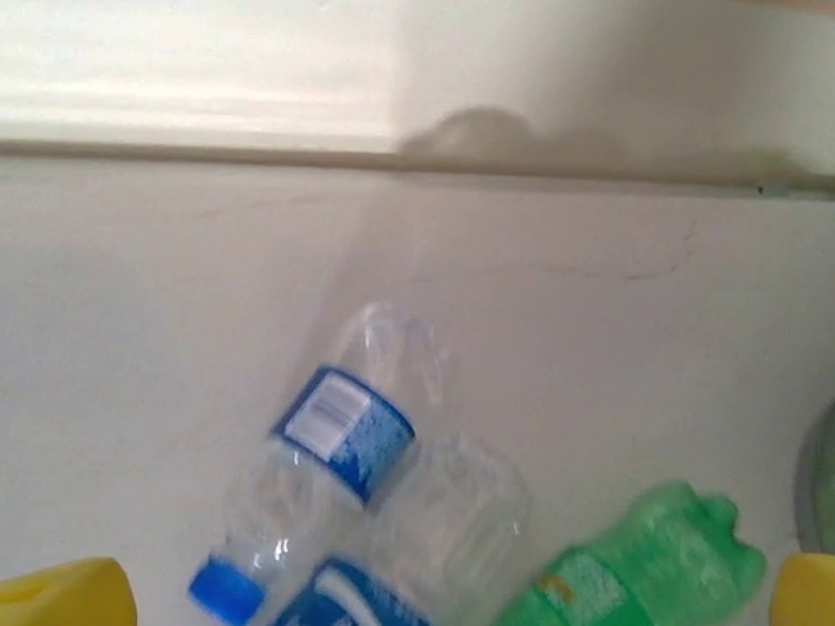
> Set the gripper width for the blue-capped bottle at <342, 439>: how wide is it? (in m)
0.052 metres.
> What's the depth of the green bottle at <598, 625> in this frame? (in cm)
25.5 centimetres.
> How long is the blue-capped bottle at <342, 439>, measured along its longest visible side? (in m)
0.153 metres.
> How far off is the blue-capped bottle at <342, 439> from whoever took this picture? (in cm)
28.2 centimetres.
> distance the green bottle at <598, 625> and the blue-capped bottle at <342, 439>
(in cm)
12.6 centimetres.
